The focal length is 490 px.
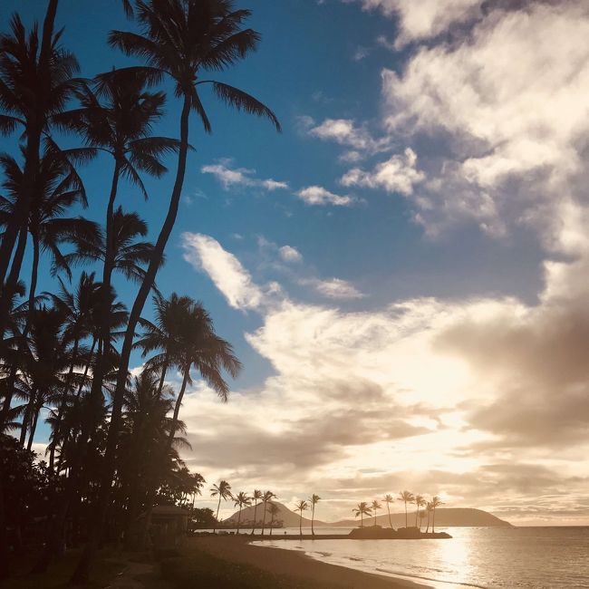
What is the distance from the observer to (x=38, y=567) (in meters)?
17.6

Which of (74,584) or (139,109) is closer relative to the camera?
(74,584)

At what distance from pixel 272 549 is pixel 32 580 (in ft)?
169

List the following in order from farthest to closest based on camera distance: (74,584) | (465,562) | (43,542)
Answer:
(465,562)
(43,542)
(74,584)

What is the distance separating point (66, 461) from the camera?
1323 inches

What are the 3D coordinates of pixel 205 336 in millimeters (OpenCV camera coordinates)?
(-6376, 3010, 35094)

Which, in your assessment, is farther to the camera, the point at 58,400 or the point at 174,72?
the point at 58,400

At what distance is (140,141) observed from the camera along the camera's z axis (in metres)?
20.1

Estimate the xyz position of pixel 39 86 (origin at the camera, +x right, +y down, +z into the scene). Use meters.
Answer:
(-8.86, -7.22, 17.06)

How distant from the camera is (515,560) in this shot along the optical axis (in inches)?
2415

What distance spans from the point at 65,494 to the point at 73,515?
1580cm

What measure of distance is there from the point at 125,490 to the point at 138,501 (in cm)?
222

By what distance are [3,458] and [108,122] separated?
1575 cm

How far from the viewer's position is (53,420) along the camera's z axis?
40406 millimetres

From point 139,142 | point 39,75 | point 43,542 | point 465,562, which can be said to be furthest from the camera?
point 465,562

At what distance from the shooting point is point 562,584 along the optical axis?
37.2 m

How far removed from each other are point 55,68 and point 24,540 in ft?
95.3

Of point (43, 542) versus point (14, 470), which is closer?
point (14, 470)

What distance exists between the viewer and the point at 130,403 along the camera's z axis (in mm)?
40281

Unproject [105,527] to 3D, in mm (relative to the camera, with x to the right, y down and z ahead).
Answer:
(-15298, 18894, 39781)

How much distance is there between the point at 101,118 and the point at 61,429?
24.1m

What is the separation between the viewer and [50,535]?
19344mm

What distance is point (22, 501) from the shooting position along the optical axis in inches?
949
